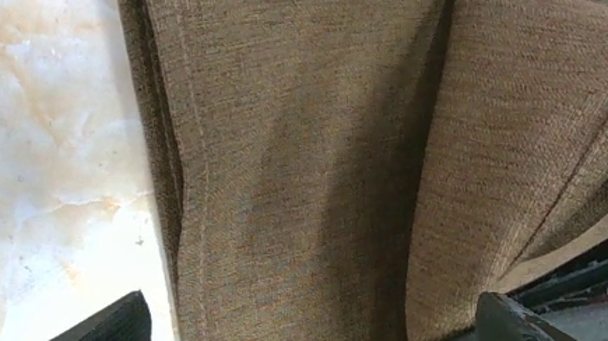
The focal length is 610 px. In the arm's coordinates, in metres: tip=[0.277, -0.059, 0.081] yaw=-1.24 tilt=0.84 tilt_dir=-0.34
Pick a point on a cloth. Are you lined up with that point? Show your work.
Cloth: at (420, 76)
Where the gripper would land if it went straight down: (201, 248)
Offset right in the picture ≈ 0.094 m
Offset up in the picture ≈ 0.056 m
Picture right, in the arm's axes = (cos(yaw), sin(yaw)) = (cos(-1.24), sin(-1.24)) = (0.325, -0.946)
Picture up, in the arm's axes = (-sin(yaw), cos(yaw)) = (0.946, 0.325)
Move = offset right × picture right + offset up × picture up = 0.094 × (0.325, -0.946) + 0.056 × (0.946, 0.325) = (0.084, -0.071) m
New position = tip + move = (0.277, -0.059) + (0.084, -0.071) = (0.361, -0.130) m
Length of the move = √(0.084² + (-0.071)²) = 0.110 m
Lined up (within 0.02 m)? 0.110 ≥ 0.02, so no
